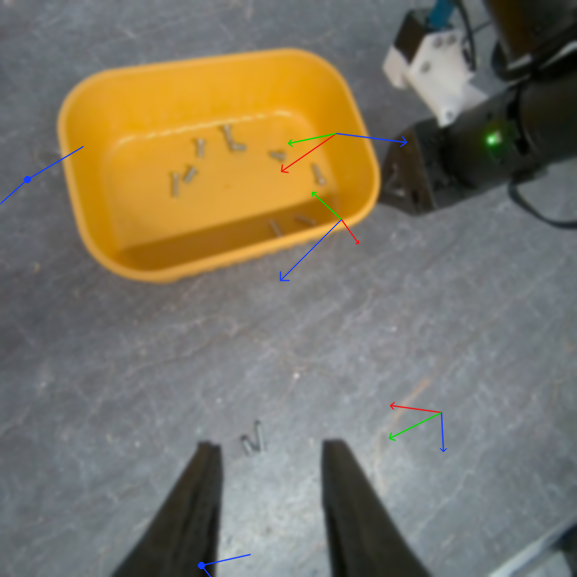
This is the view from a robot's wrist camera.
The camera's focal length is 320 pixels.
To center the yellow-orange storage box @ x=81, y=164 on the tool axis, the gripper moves 0.14 m to the left and 0.05 m up.
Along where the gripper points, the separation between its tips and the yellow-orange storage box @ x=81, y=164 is 0.20 m.
